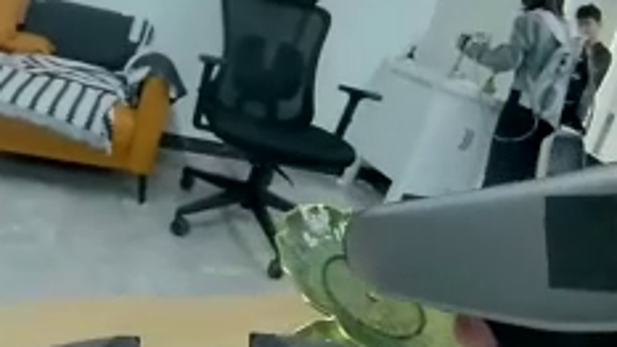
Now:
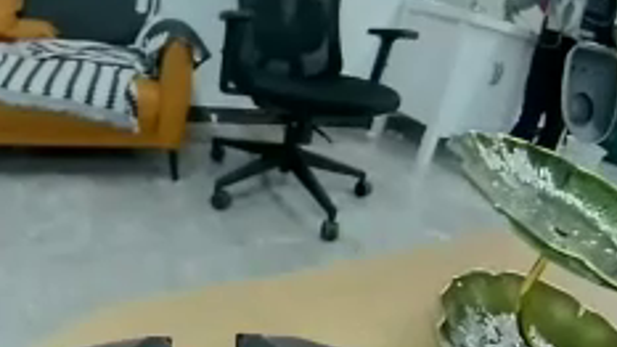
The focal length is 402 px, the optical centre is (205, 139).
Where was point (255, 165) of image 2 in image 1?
[218, 198]
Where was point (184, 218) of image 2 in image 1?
[143, 238]
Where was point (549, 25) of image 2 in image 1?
[522, 100]
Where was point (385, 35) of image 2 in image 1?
[353, 94]
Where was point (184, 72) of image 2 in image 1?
[160, 105]
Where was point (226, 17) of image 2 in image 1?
[205, 59]
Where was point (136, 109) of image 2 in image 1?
[111, 133]
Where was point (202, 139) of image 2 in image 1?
[175, 165]
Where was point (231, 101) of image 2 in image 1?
[204, 136]
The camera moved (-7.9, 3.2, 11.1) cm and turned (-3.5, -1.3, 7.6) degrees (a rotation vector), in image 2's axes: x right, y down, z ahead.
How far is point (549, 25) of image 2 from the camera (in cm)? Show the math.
In image 1: (522, 100)
Lens distortion: too large to triangulate
Depth ≈ 166.9 cm
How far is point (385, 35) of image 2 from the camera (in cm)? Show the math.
In image 1: (353, 94)
Lens distortion: too large to triangulate
Depth ≈ 134.5 cm
